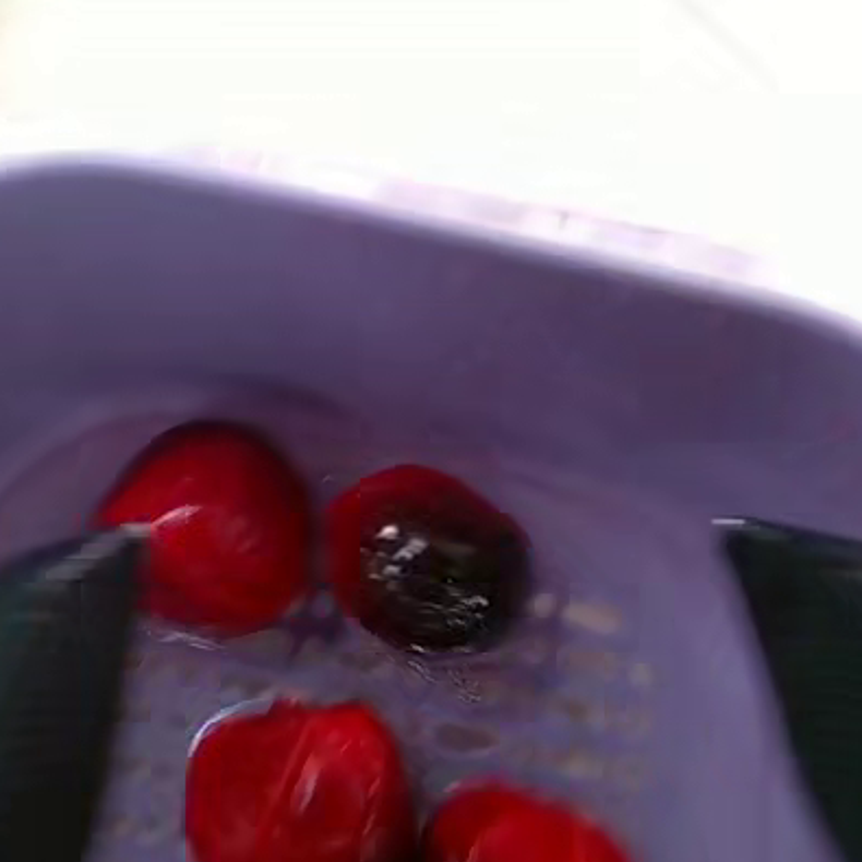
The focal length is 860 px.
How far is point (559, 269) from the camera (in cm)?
9.2
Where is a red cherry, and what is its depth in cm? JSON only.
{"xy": [300, 806], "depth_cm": 11.6}
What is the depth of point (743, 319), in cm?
9.3
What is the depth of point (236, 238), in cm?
9.8
